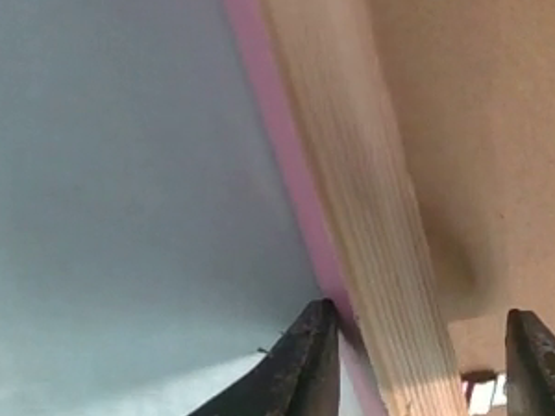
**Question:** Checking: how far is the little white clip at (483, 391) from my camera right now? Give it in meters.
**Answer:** Roughly 0.168 m.

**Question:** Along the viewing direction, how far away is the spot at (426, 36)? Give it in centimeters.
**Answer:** Roughly 13.5 cm.

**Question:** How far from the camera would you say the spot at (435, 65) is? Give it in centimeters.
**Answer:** Roughly 13.8 cm.

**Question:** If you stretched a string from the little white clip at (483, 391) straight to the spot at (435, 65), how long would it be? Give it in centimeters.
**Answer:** Roughly 7.4 cm.

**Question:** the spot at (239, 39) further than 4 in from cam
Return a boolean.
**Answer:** True

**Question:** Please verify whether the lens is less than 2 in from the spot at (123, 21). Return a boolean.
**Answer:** False

